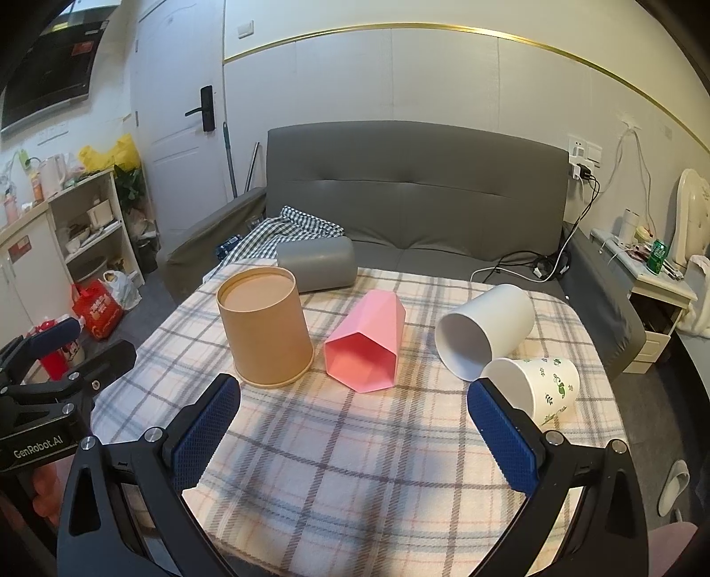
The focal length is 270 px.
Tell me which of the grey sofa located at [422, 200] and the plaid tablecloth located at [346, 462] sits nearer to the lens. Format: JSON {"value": "plaid tablecloth"}
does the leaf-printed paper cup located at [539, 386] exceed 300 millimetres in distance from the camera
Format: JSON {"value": false}
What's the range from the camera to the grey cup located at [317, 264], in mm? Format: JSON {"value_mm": 341}
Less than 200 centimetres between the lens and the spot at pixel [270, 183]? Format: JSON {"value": true}
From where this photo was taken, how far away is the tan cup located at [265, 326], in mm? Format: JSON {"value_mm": 211}
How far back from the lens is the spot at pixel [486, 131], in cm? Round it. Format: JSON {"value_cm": 70}
